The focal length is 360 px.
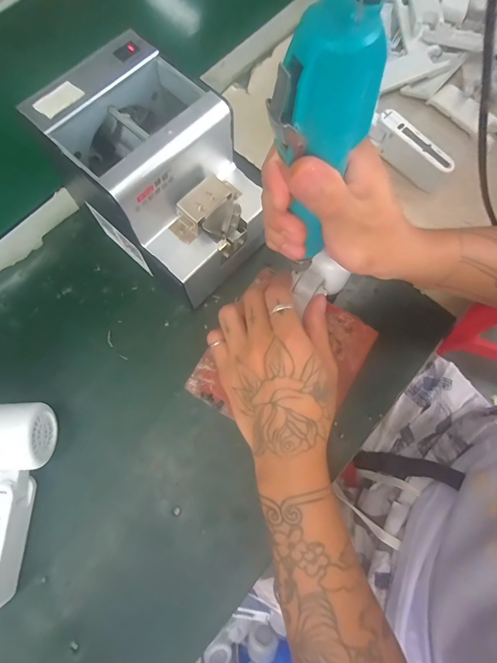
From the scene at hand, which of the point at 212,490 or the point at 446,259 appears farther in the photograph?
the point at 212,490

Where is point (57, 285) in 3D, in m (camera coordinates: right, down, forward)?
(-0.209, -0.051, 0.399)

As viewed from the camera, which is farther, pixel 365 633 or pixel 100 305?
pixel 100 305

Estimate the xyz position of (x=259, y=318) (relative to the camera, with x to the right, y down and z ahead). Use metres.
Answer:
(0.009, -0.010, 0.293)

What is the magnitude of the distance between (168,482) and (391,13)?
0.679 meters

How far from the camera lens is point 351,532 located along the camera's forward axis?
486 millimetres

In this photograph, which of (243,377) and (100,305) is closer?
(243,377)

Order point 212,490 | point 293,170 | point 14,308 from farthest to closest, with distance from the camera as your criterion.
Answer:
point 14,308 → point 212,490 → point 293,170

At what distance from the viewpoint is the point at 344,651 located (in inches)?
9.76

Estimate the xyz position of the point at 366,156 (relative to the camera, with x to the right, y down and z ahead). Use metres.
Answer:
(0.072, -0.107, 0.221)

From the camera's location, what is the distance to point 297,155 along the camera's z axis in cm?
18.8

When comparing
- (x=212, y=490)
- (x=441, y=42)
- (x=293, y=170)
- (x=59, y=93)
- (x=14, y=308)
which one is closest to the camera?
(x=293, y=170)

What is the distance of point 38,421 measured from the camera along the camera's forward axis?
0.329 meters

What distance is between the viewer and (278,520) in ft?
0.887

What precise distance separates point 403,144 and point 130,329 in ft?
1.219

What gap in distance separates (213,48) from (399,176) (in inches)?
33.69

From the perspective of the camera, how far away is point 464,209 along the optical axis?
419 millimetres

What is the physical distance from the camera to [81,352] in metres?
0.383

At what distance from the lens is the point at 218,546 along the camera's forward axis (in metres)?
0.338

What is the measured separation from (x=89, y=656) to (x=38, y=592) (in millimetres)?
68

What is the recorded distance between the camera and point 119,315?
0.392 metres

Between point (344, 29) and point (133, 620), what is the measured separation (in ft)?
1.424

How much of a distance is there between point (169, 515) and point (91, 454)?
9.3cm
